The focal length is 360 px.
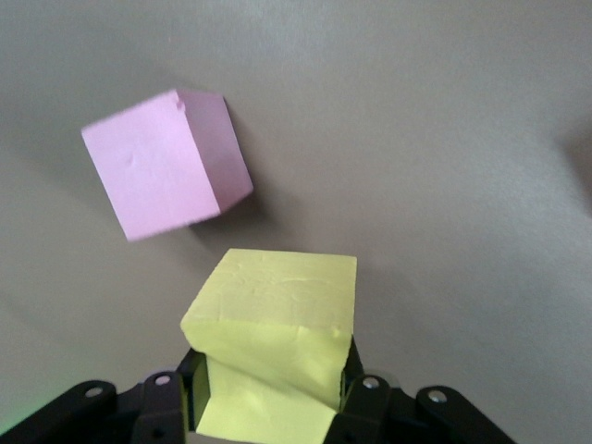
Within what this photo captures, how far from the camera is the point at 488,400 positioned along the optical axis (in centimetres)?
25.4

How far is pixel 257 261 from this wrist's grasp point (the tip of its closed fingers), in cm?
4.7

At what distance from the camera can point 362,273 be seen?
0.242 m

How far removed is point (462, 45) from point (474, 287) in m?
0.146

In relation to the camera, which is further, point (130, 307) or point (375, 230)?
point (130, 307)

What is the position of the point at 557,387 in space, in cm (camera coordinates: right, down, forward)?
(17.6, 11.0, 24.2)

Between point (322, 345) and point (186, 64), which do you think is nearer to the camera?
point (322, 345)

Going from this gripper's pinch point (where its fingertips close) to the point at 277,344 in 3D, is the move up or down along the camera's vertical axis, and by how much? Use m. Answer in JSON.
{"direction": "up", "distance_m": 0.021}

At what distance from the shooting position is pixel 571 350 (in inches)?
9.17

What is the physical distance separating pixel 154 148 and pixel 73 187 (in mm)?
127

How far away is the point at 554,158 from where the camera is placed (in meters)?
0.202

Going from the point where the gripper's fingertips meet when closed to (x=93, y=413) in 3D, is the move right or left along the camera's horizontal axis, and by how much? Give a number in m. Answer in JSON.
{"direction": "left", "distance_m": 0.047}

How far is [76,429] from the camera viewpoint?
0.309ft

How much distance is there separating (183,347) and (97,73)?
0.209 m

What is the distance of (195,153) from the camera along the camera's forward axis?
17.5cm

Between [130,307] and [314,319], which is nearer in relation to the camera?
[314,319]

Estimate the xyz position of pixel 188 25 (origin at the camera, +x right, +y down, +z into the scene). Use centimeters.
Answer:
(-6.7, -12.1, 21.5)

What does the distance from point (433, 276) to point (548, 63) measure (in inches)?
5.34

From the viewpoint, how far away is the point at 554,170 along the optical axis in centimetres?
20.4

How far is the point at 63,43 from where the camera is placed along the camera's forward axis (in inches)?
9.12

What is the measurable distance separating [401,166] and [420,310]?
0.098 metres

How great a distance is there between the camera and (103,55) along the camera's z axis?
230 mm

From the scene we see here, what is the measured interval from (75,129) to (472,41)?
258 millimetres

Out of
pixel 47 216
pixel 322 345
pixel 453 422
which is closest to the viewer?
pixel 453 422

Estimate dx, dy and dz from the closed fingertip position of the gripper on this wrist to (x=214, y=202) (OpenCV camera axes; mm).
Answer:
(-32, -74, 17)

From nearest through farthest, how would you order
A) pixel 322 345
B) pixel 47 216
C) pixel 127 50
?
pixel 322 345 < pixel 127 50 < pixel 47 216

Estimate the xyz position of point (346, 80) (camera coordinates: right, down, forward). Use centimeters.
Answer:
(2.8, -8.5, 20.9)
